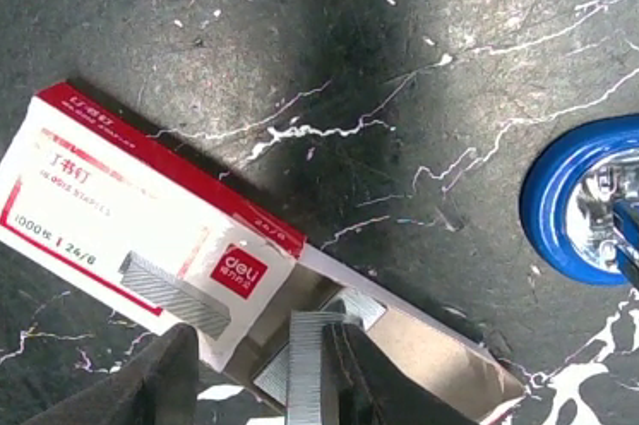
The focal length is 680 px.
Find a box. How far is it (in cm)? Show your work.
Pixel: (86, 197)
Opposite edges: (207, 362), (289, 227)
Apparent size = sqrt((289 - 207)**2 + (362 - 227)**2) = 158 px
Actual size ~ 3.8 cm
Depth = focal length * actual size / apparent size = 680 * 3.8 / 158 = 16.4 cm
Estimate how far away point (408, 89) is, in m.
0.15
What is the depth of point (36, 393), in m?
0.20
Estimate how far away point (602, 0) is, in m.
0.14
